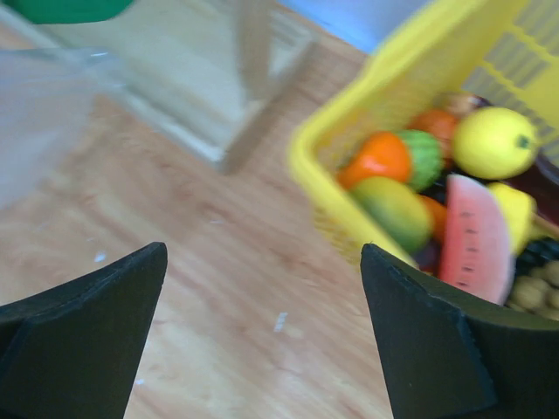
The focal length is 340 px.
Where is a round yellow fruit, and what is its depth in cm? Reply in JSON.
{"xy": [495, 143], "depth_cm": 36.2}
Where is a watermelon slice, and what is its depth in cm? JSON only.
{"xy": [478, 261], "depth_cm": 32.6}
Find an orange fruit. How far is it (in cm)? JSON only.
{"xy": [383, 156], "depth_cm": 33.6}
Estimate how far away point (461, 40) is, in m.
0.325
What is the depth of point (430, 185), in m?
0.398
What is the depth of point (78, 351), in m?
0.084
